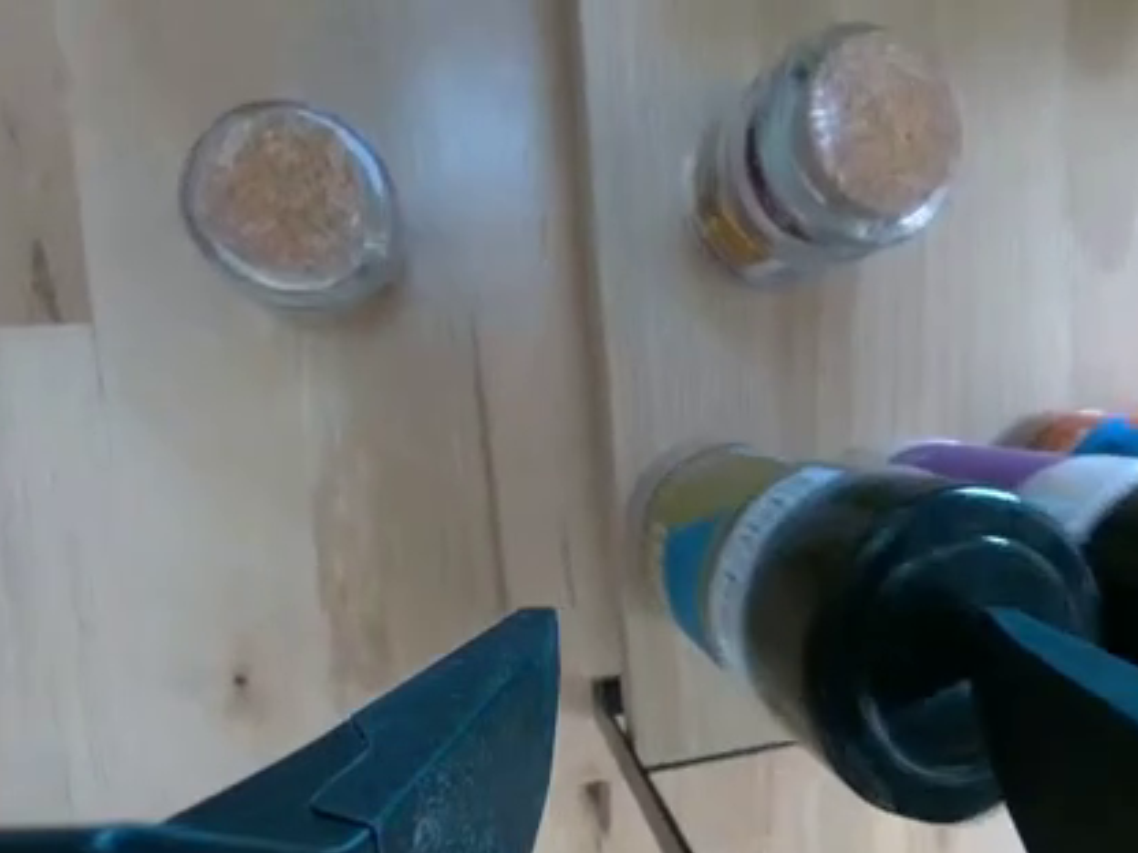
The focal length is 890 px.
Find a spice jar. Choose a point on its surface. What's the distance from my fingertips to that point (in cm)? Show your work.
Where the fingertips would meet: pixel (771, 643), depth: about 10.9 cm
Spice jar: pixel (824, 162), depth: about 14.7 cm
Forward = object depth - fingertip depth = 14.7 - 10.9 = 3.8 cm
Right of the fingertips: about 1.3 cm
Down from the fingertips: about -7.3 cm
Distance = sqrt(forward^2 + right^2 + down^2) = sqrt(3.8^2 + 1.3^2 + (-7.3)^2) = 8.3 cm
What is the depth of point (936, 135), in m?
0.151
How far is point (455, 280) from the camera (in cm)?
23.0
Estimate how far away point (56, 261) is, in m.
0.204
